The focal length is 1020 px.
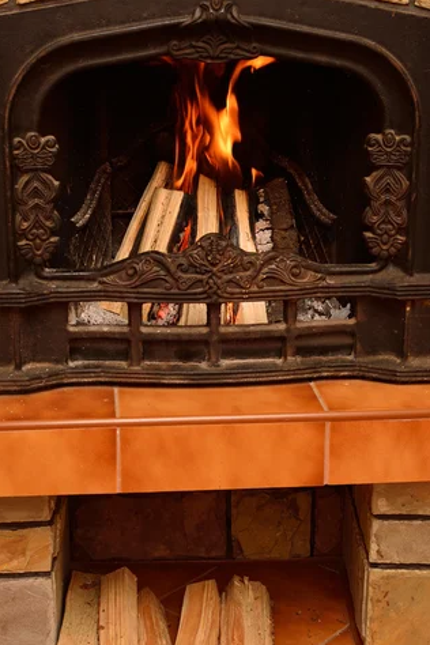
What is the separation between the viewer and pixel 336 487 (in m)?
2.16

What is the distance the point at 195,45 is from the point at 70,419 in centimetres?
65

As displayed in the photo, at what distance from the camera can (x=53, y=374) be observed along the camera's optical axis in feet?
5.89

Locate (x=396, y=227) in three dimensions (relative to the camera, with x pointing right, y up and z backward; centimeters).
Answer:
(31, 16, -176)

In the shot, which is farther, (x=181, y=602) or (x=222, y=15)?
(x=181, y=602)

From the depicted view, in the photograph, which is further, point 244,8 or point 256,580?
point 256,580

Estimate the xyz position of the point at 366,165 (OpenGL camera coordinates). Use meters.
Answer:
(0.27, 0.28, -1.81)

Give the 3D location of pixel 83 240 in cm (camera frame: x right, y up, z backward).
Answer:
(-26, 16, -200)

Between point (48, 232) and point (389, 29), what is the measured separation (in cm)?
66

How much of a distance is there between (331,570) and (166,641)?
47 centimetres

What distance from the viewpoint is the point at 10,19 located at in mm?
1640

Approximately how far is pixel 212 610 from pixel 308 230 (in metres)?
0.76

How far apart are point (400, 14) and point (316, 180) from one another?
446 mm

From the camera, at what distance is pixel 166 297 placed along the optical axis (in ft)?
5.77

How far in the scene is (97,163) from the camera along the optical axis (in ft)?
6.68

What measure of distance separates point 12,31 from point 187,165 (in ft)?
1.60

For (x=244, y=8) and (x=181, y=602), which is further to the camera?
(x=181, y=602)

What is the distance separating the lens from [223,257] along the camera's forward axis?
1751 millimetres

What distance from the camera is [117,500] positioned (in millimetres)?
2131

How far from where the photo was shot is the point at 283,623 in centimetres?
200

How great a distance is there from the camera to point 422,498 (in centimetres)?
181
